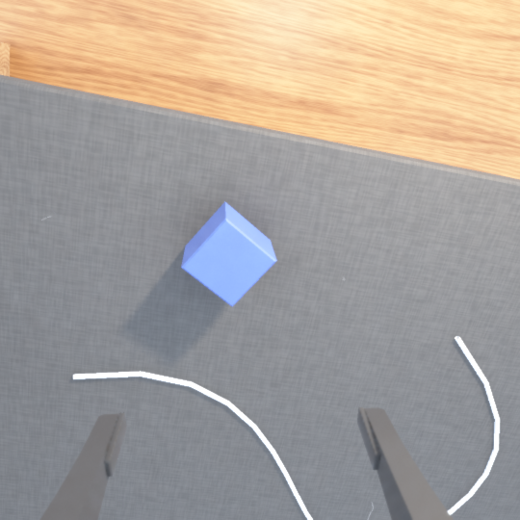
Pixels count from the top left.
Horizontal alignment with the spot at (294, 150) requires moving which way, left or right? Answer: Right
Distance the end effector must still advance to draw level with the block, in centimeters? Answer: ~13.6 cm
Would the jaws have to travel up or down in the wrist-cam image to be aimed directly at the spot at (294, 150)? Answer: Up
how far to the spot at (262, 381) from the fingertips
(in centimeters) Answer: ~21.2 cm
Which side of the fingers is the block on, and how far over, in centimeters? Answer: Left by 0.6 cm
